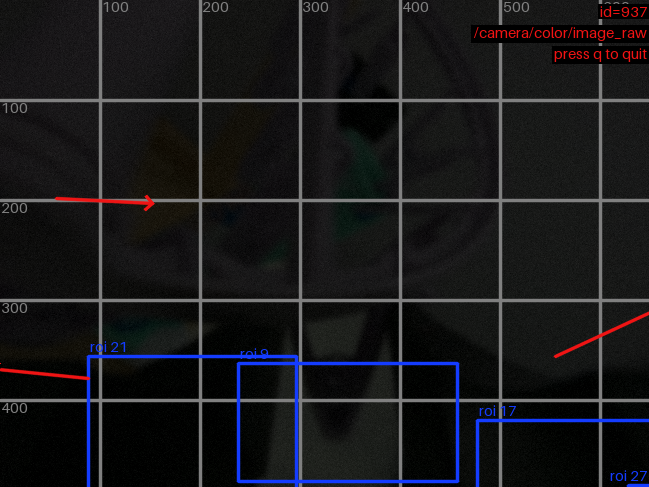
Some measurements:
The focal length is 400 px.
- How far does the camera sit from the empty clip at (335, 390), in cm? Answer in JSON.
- {"estimate_cm": 12.6}
